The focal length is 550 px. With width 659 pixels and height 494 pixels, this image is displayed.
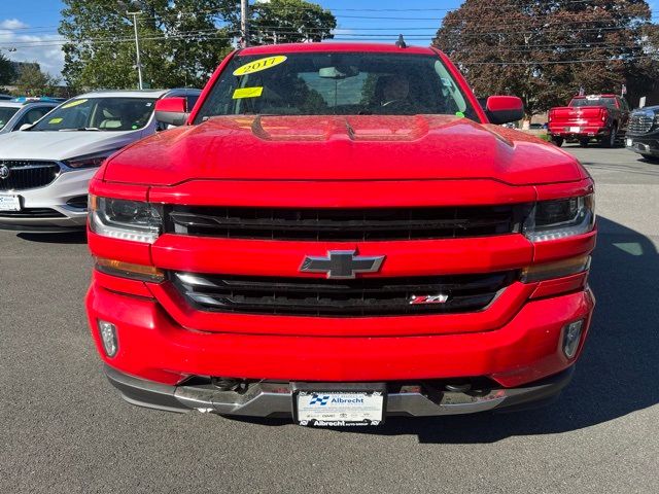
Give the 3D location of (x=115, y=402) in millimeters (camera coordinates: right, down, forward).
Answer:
(-1132, 826, 2939)

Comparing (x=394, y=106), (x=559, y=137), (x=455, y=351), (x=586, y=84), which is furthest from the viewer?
(x=586, y=84)

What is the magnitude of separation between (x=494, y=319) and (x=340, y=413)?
69 centimetres

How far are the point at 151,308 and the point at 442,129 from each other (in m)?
1.57

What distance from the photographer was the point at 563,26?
49.1m

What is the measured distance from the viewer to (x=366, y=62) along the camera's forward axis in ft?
12.3

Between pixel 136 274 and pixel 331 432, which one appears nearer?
pixel 136 274

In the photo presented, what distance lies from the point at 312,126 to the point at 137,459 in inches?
69.1

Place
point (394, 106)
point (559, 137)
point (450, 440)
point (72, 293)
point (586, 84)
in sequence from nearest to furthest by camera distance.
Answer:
point (450, 440), point (394, 106), point (72, 293), point (559, 137), point (586, 84)

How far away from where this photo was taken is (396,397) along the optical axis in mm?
2102

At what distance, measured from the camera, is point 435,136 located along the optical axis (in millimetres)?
2477

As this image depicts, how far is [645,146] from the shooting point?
13.7 m

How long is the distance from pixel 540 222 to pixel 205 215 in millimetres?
1285

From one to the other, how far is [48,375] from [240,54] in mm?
2505

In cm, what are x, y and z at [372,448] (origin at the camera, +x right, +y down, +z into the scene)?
(20, 93, 257)

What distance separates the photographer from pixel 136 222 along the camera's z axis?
216 centimetres

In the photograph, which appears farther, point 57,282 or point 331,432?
point 57,282

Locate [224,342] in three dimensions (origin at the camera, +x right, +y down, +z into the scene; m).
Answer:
(-0.39, 0.36, 2.07)

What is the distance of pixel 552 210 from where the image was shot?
2.17 metres

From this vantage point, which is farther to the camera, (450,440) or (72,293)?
(72,293)

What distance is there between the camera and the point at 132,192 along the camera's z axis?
211cm

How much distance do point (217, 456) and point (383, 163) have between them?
59.5 inches

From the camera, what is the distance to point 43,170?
597cm
